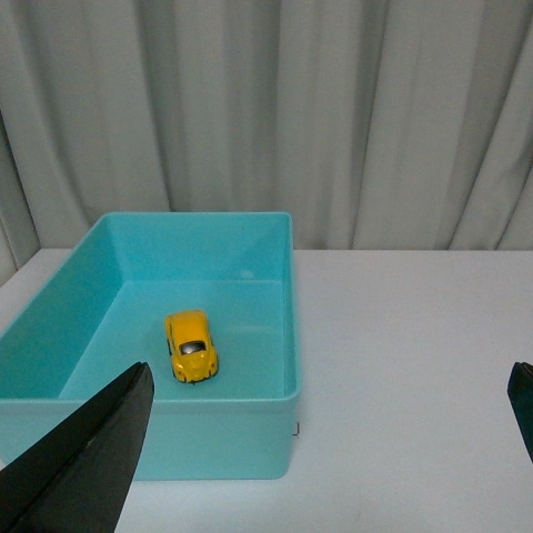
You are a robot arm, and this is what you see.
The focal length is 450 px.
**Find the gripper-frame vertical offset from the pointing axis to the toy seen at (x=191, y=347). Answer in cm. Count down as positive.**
20.5

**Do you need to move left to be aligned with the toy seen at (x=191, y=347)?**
yes

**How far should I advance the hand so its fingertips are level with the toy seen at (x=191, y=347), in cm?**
25.6

